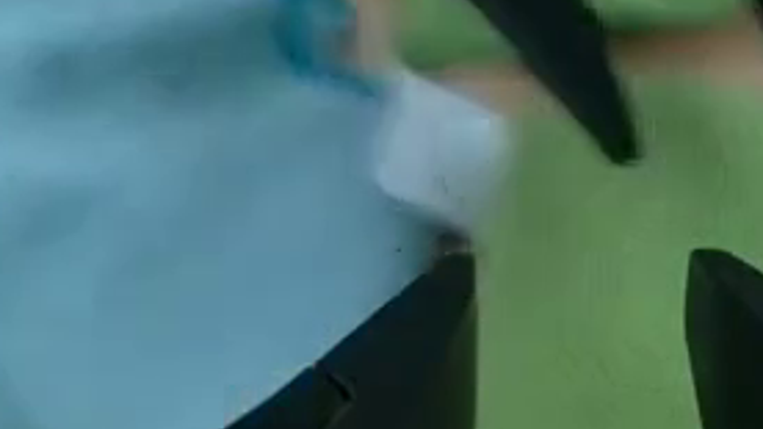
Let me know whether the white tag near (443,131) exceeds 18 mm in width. yes
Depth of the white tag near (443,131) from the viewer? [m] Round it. 0.21
